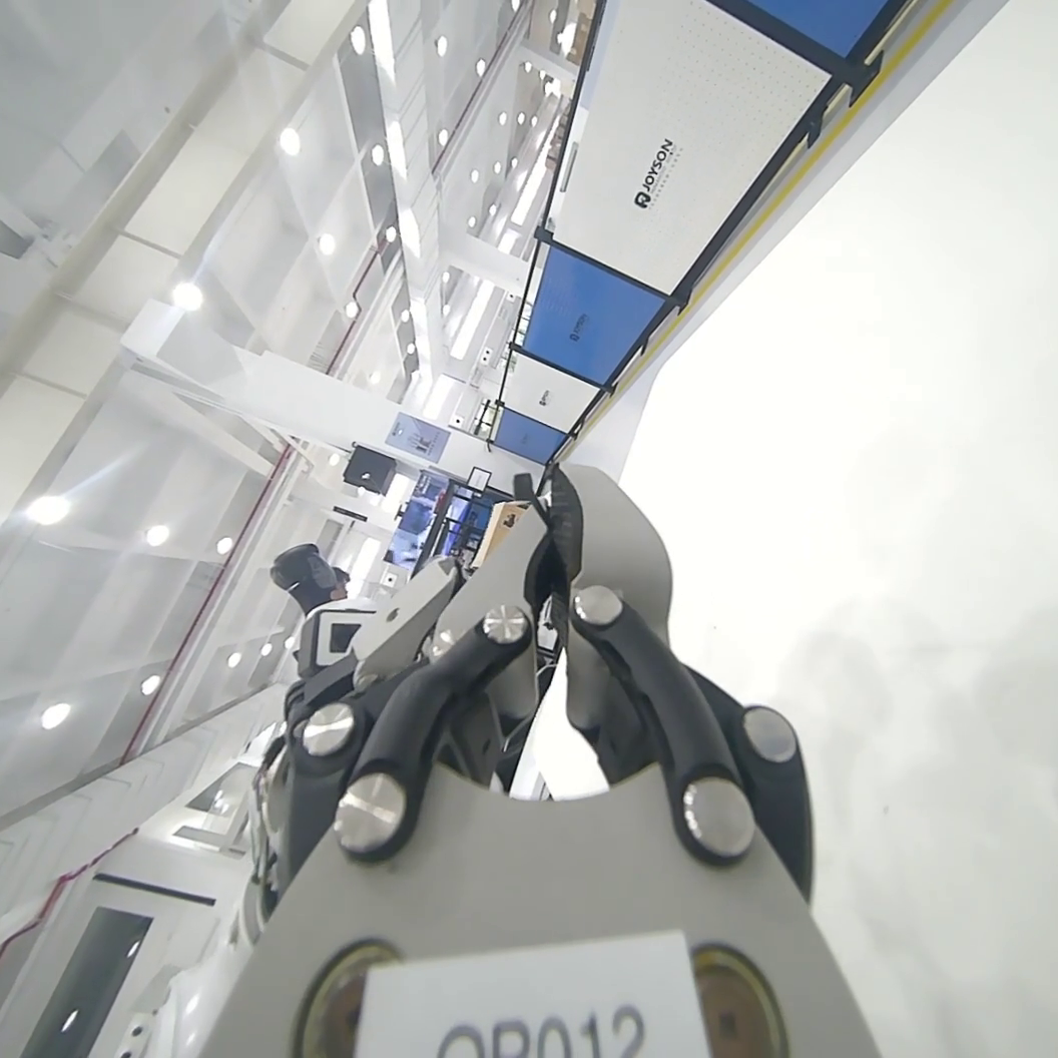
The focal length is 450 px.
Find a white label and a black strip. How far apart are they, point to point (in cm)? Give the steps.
White label: at (621, 997), depth ≈ 4.4 cm
Black strip: at (114, 880), depth ≈ 424.1 cm
Difference across the image ≈ 564.6 cm
Depth difference = 424.1 − 4.4 = 419.7 cm
Distance = √(difference across the image² + depth difference²) = √(564.6² + 419.7²) = 703.5 cm
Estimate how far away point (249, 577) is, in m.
5.15
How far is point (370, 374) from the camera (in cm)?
567.1
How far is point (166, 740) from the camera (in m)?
4.94
